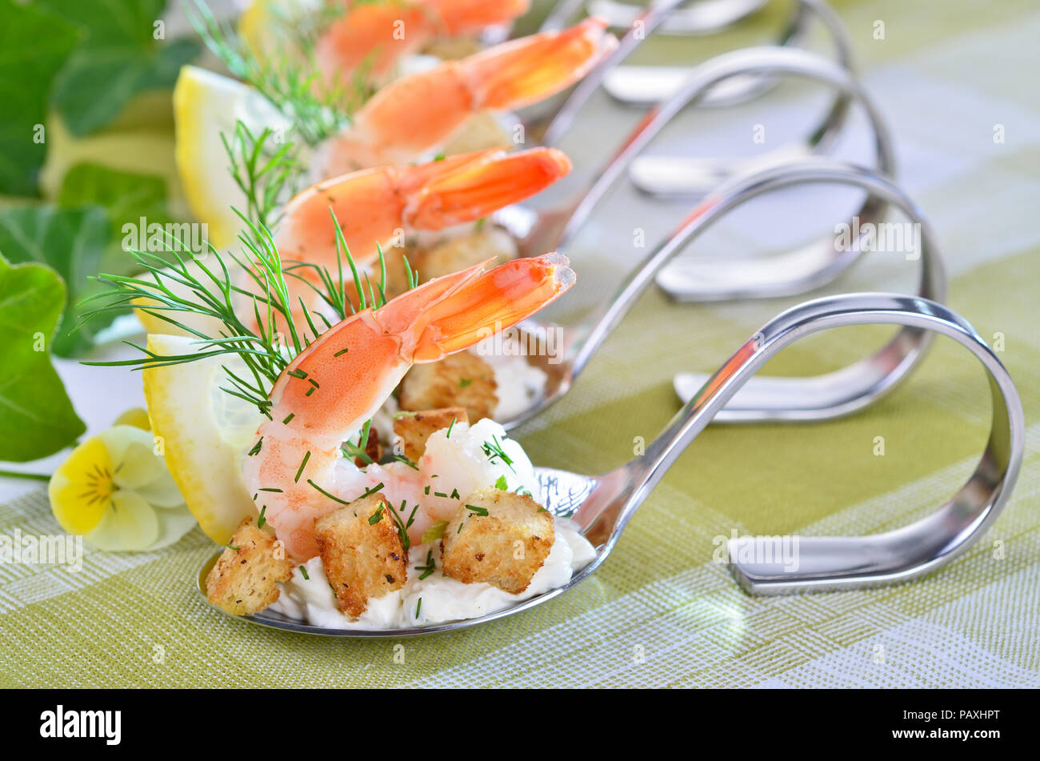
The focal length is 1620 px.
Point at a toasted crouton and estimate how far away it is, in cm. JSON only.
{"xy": [361, 552], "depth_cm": 22.2}
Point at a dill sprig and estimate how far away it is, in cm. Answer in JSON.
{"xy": [228, 306], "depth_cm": 23.1}
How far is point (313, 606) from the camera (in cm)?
22.7
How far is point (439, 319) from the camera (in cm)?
21.7
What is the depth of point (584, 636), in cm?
23.2
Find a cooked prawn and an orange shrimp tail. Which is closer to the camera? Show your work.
Cooked prawn: at (371, 378), depth ≈ 22.1 cm
Orange shrimp tail: at (410, 200), depth ≈ 26.2 cm
Depths: 22.1 < 26.2
Closer: cooked prawn
